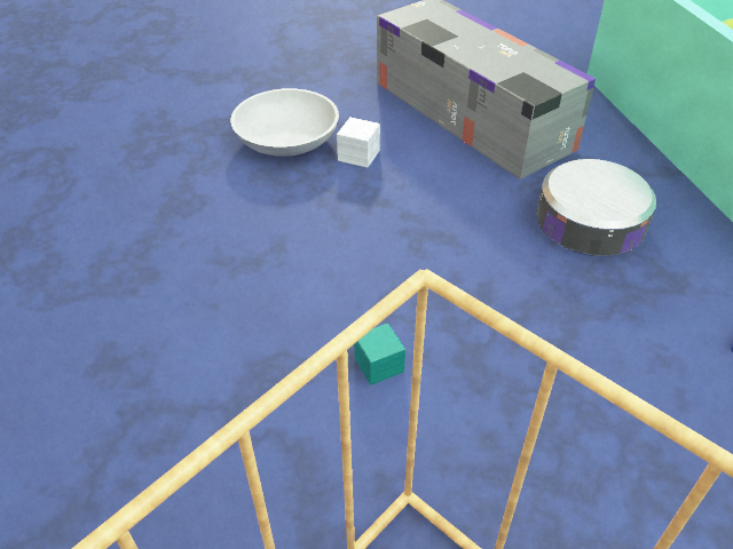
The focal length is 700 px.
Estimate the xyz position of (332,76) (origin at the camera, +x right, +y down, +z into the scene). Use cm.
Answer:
(-3.5, -20.7, 72.8)

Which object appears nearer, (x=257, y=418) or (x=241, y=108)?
(x=257, y=418)

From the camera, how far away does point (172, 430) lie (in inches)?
16.68

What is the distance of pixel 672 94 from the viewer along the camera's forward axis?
598mm

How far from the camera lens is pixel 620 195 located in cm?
52.8

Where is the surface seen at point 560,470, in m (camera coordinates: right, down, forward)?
(0.112, 0.113, 0.403)

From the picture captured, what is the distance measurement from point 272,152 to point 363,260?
0.14 metres

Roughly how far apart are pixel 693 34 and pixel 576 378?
442 millimetres

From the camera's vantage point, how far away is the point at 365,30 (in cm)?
80.3

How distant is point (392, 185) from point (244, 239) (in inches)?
5.34

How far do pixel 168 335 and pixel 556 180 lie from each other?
0.31 m

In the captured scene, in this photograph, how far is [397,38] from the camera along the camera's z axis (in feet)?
2.15

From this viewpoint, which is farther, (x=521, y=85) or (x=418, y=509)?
(x=521, y=85)

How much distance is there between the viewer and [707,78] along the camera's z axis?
555mm

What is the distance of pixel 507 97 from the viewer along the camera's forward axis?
1.864 feet

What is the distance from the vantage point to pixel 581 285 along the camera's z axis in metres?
0.51

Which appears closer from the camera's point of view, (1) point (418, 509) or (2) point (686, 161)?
(1) point (418, 509)
